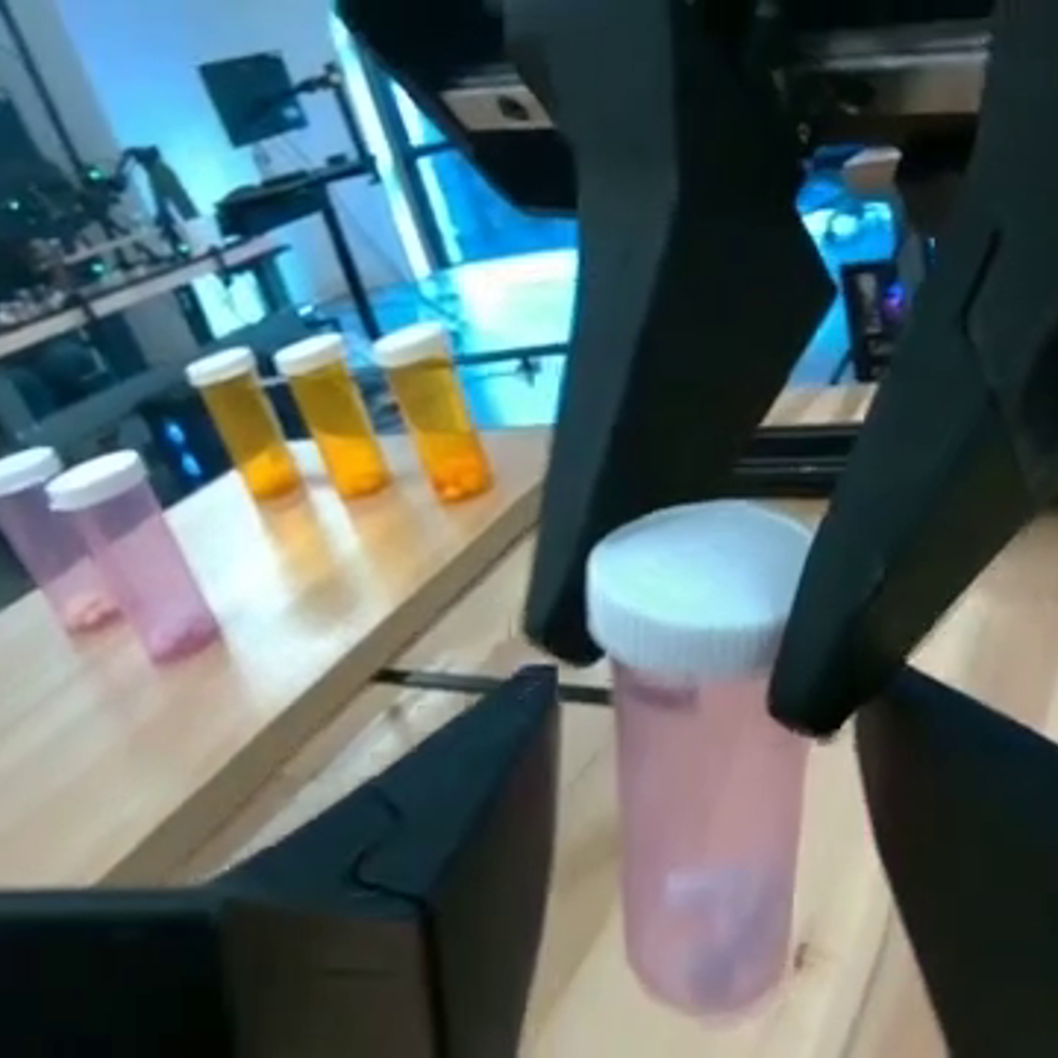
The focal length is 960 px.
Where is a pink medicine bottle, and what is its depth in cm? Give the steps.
Location: (7, 483)
Opposite edges: (7, 456), (74, 629)
Apparent span = sqrt((74 - 7)^2 + (629 - 456)^2) = 186 px
Physical span ≈ 6.3 cm
Distance from the camera = focal length * physical span / apparent span = 960 * 6.3 / 186 = 32.5 cm
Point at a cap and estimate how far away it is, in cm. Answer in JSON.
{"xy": [695, 571], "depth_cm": 10.0}
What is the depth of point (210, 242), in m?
3.453
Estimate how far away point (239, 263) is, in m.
3.508
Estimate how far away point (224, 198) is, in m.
3.605
